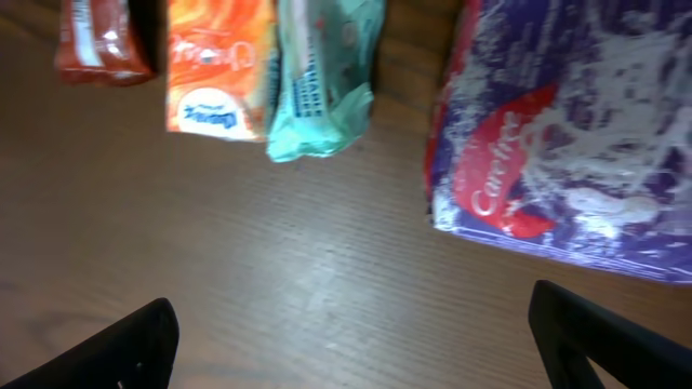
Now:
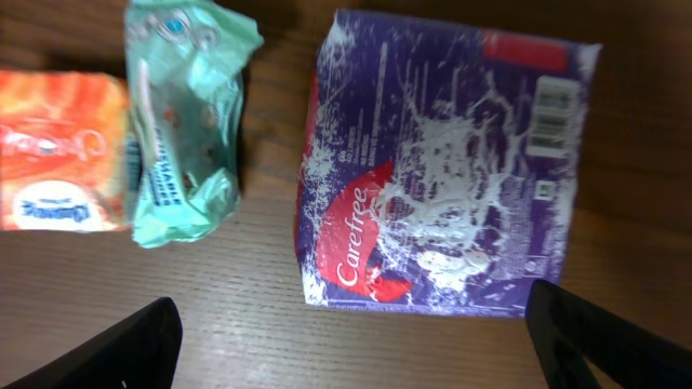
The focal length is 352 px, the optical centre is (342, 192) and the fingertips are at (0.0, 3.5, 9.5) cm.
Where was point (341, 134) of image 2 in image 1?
[501, 50]
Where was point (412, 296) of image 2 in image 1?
[551, 237]
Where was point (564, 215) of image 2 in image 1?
out of view
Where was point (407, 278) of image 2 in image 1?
[549, 216]
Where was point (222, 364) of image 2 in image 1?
[330, 281]
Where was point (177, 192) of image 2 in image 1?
[321, 103]
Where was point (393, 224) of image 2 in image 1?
[546, 154]
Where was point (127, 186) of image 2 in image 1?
[267, 100]
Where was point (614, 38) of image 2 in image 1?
out of view
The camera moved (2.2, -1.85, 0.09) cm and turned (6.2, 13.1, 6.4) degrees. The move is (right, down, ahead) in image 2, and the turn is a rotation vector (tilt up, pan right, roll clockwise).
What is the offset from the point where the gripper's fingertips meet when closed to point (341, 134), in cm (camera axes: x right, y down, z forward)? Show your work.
In image 1: (501, 50)
Lens distortion: small
With the camera's turn undone = (501, 50) rotated by (-6.2, -13.1, -6.4) degrees = (395, 90)
Parallax in x = 395 - 341 = 54 px
Pixels from centre = 395 - 342 = 53 px
Depth = (focal length * move right - pixels from centre * move ahead) / parallax = (352 * 2.2 - 53 * 0.09) / 54 = (774.4 - 4.77) / 54 = 769.63 / 54 = 14.3 cm
Right of the camera = (x - centre x) * depth / focal length = (341 - 342) * 14.3 / 352 = 0.0 cm
Down from the camera = (y - centre y) * depth / focal length = (134 - 192) * 14.3 / 352 = -2.4 cm
From the fingertips = (right, down, depth) - fingertips = (0.0, -2.4, 14.3) - (0.0, 3.5, 9.5) = (0.0, -5.9, 4.8) cm
Between the fingers? no
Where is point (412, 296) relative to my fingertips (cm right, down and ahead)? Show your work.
In image 1: (551, 237)
Lens distortion: small
With the camera's turn undone = (551, 237) rotated by (-6.2, -13.1, -6.4) degrees = (461, 252)
Parallax in x = 461 - 412 = 49 px
Pixels from centre = 461 - 342 = 119 px
Depth = (focal length * move right - pixels from centre * move ahead) / parallax = (352 * 2.2 - 119 * 0.09) / 49 = (774.4 - 10.71) / 49 = 763.69 / 49 = 15.6 cm
Right of the camera = (x - centre x) * depth / focal length = (412 - 342) * 15.6 / 352 = 3.1 cm
Down from the camera = (y - centre y) * depth / focal length = (296 - 192) * 15.6 / 352 = 4.6 cm
From the fingertips = (right, down, depth) - fingertips = (3.1, 4.6, 15.6) - (0.0, 3.5, 9.5) = (3.1, 1.1, 6.1) cm
Between the fingers? no
